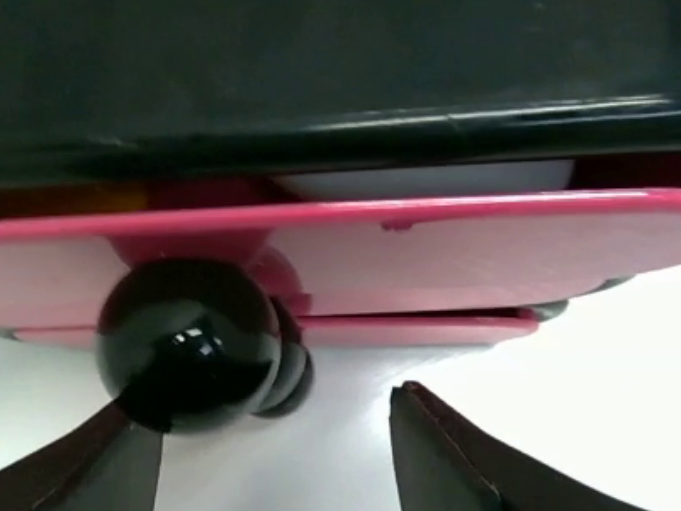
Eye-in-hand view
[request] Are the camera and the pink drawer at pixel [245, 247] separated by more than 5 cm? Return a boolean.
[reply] True
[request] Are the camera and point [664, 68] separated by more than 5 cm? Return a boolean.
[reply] True
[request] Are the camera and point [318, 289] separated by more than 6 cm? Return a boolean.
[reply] True
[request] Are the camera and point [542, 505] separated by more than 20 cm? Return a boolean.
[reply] False
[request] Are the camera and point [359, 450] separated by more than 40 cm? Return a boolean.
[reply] False
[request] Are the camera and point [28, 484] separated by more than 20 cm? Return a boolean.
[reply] False
